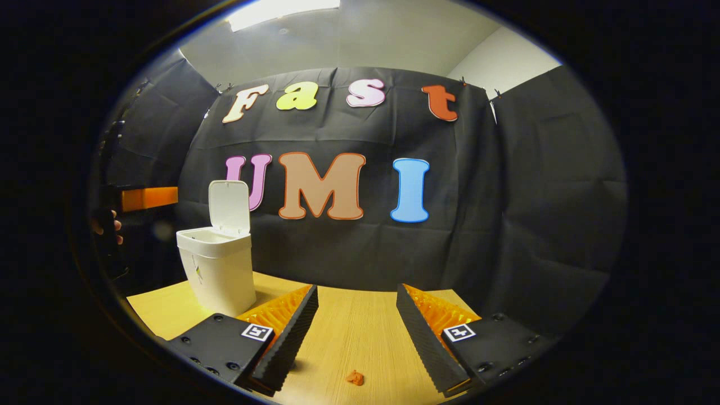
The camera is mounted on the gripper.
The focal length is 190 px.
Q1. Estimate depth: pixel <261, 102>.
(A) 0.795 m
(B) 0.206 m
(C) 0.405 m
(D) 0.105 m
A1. A

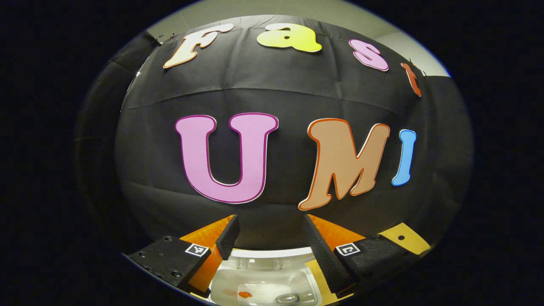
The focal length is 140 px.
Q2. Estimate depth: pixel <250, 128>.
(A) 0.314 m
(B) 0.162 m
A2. A

